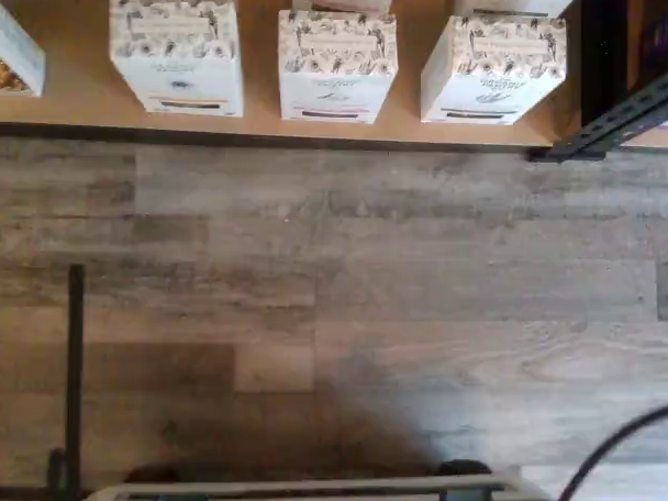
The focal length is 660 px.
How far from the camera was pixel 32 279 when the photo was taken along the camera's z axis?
88.9cm

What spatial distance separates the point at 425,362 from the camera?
911 millimetres

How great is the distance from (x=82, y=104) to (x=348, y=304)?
1.407ft

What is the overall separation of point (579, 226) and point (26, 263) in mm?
762

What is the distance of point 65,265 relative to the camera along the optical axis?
0.893 metres

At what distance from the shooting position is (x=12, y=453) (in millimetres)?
871

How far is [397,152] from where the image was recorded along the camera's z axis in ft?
3.071

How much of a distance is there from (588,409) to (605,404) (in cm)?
2.6

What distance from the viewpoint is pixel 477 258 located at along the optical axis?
3.052 ft

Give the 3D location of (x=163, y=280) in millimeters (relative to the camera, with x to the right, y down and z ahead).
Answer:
(-231, 41, 899)

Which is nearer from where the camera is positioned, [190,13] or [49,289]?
[190,13]

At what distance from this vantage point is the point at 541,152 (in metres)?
0.921

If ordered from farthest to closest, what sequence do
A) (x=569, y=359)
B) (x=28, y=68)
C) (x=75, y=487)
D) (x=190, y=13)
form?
1. (x=569, y=359)
2. (x=75, y=487)
3. (x=28, y=68)
4. (x=190, y=13)

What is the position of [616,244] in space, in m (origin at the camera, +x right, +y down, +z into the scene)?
(0.403, -0.008, 0.947)

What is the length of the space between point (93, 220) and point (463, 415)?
0.569 metres

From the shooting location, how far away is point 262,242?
2.989 ft

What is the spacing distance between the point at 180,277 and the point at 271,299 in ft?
0.416

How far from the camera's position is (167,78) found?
2.375ft

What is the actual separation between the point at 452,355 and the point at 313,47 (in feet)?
1.513

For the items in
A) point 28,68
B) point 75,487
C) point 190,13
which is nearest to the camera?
point 190,13

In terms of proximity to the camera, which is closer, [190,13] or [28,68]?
[190,13]

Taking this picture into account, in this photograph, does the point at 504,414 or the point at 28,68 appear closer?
the point at 28,68

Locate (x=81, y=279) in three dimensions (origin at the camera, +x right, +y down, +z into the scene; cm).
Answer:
(-33.8, 3.9, 89.3)
